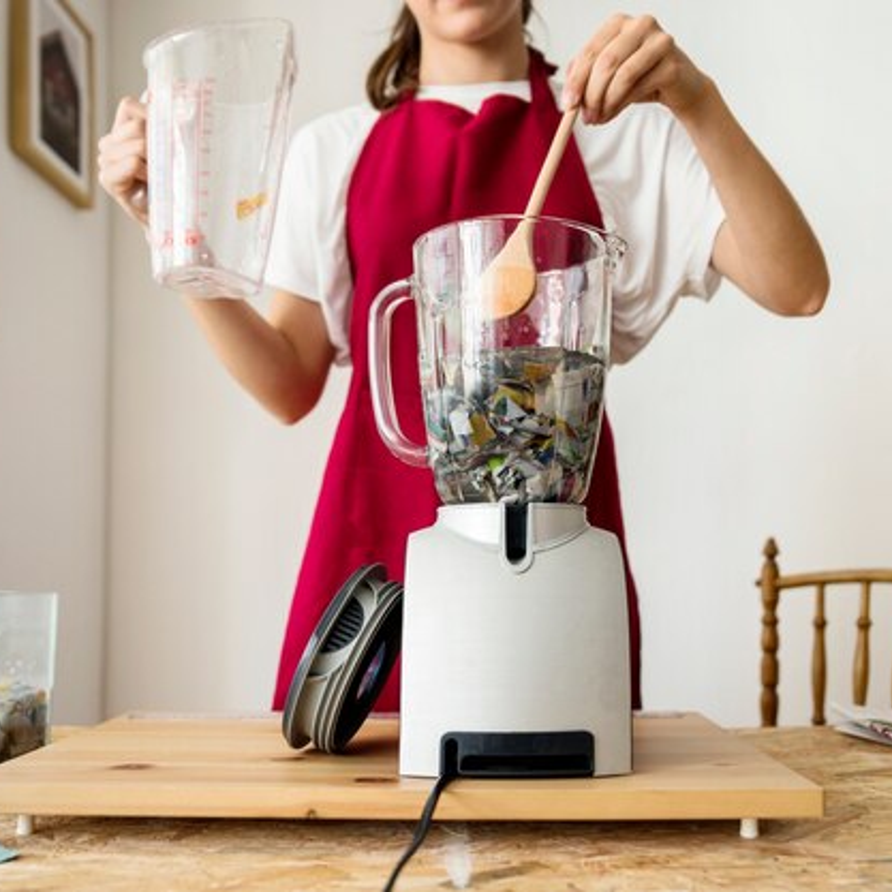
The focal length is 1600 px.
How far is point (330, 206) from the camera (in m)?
1.773
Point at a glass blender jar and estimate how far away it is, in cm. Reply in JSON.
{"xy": [503, 362], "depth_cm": 115.7}
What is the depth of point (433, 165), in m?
1.721
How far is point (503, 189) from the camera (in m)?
1.716
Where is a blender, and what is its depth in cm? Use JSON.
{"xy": [508, 512], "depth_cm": 108.7}
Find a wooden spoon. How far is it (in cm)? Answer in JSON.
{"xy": [518, 247], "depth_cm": 114.6}
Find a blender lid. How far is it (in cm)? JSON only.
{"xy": [345, 662], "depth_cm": 111.5}
